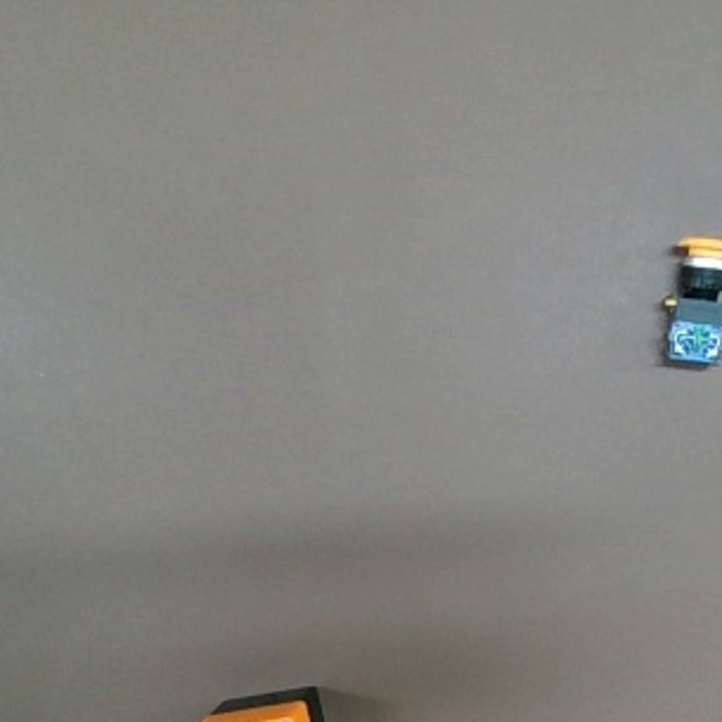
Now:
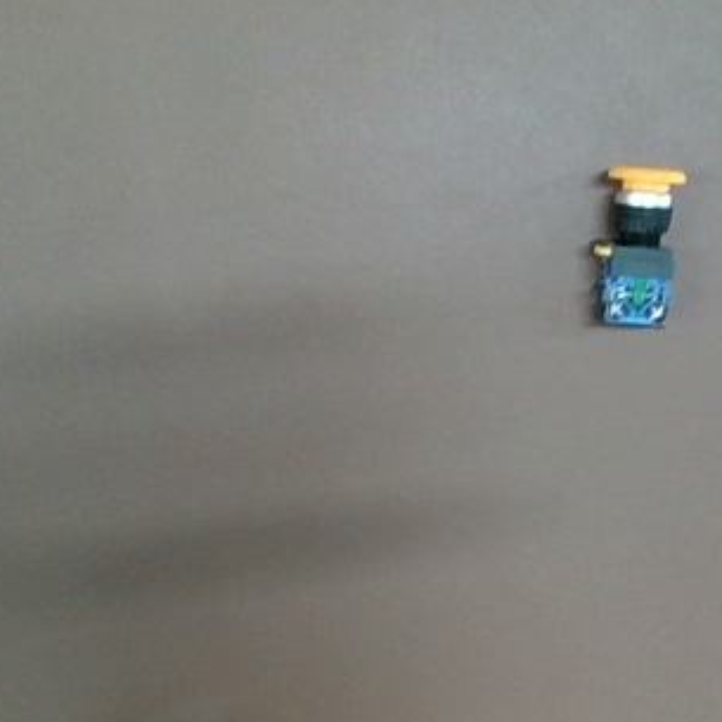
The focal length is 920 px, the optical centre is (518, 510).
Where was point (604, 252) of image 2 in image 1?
[671, 303]
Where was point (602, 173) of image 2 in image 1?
[674, 245]
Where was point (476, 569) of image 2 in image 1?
[554, 564]
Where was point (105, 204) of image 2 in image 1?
[298, 254]
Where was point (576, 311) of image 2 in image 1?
[648, 352]
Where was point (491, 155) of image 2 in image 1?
[587, 228]
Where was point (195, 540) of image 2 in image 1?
[330, 517]
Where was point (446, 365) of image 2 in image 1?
[540, 390]
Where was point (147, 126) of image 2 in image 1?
[336, 199]
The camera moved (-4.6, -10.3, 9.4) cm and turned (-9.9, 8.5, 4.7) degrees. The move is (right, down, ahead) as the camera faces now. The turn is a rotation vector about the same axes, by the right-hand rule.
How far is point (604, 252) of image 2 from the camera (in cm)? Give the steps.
Same point in image 1: (671, 303)
Lens distortion: small
Corrected for the turn = (671, 303) rotated by (9.9, -8.5, -4.7) degrees = (513, 124)
Parallax in y = 124 − 252 = -128 px
Pixels from centre = 124 − 510 = -386 px
Depth = (focal length × move down − pixels from centre × move ahead) / parallax = (920 × (-10.3) − (-386) × 9.4) / (-128) = (-9476 − (-3628.4)) / (-128) = -5847.6 / (-128) = 45.7 cm
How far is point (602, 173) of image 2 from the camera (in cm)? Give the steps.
Same point in image 1: (674, 245)
Lens distortion: small
Corrected for the turn = (674, 245) rotated by (9.9, -8.5, -4.7) degrees = (512, 59)
Parallax in y = 59 − 173 = -114 px
Pixels from centre = 59 − 510 = -451 px
Depth = (focal length × move down − pixels from centre × move ahead) / parallax = (920 × (-10.3) − (-451) × 9.4) / (-114) = (-9476 − (-4239.4)) / (-114) = -5236.6 / (-114) = 45.9 cm
